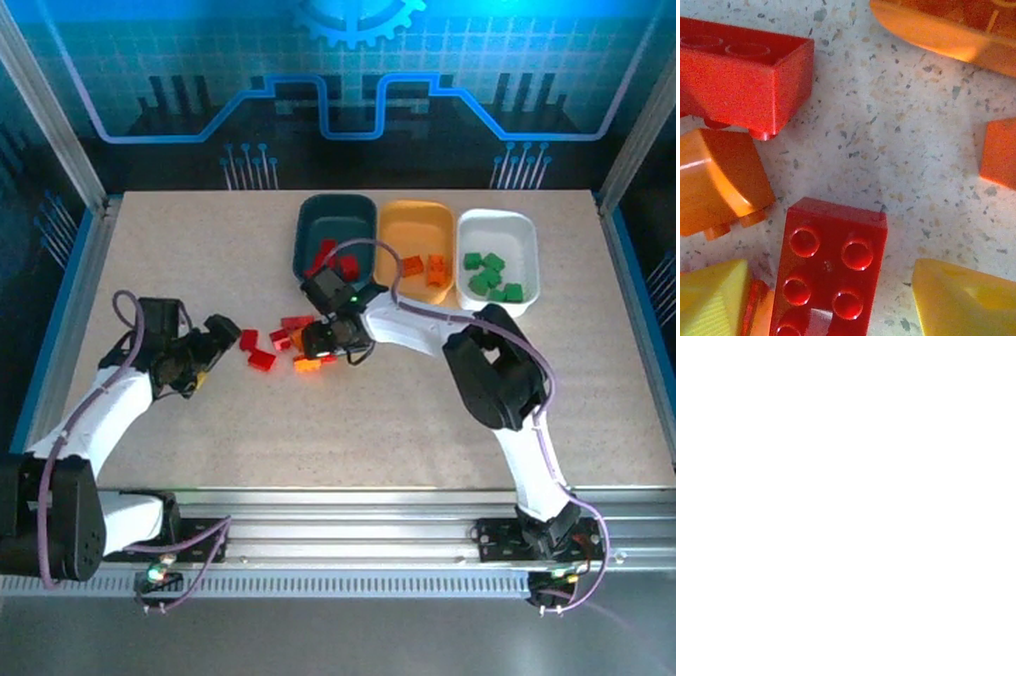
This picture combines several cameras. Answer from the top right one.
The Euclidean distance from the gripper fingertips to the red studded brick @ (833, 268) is 1.1 cm.
